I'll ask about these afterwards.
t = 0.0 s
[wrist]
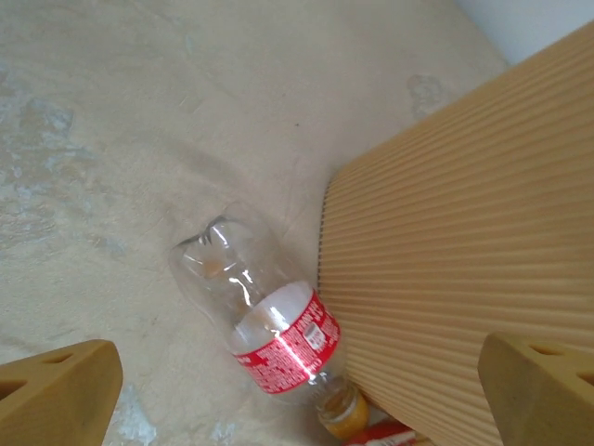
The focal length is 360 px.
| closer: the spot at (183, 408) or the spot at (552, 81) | spot at (552, 81) |
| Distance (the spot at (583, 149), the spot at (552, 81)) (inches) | 1.2 |
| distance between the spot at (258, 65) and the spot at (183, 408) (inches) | 9.5 |
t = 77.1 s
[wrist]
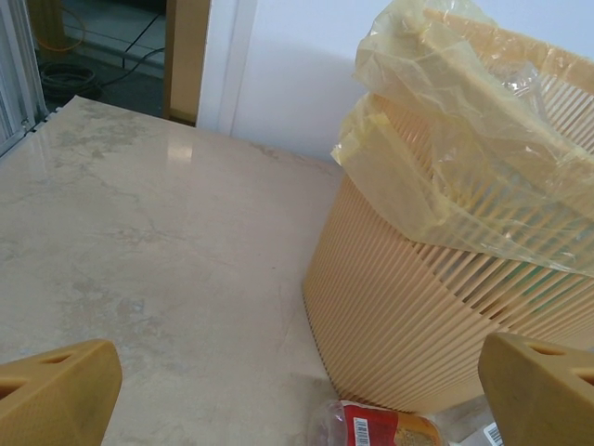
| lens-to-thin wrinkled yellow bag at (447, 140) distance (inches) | 6.9 |
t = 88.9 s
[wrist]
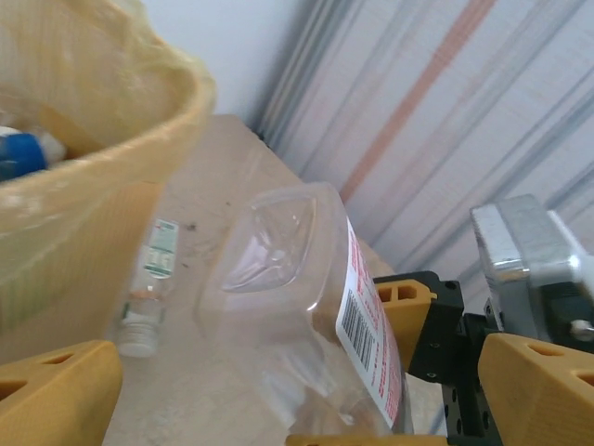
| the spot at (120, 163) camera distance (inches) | 5.9 |
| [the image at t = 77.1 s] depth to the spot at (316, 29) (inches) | 20.7 |
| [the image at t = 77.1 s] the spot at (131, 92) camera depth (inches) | 80.7 |
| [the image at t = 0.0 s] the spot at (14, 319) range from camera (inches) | 7.2 |
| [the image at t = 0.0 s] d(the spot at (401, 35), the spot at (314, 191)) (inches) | 8.2 |
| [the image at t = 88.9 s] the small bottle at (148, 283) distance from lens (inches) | 15.5 |
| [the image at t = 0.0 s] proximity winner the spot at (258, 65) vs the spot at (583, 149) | spot at (583, 149) |
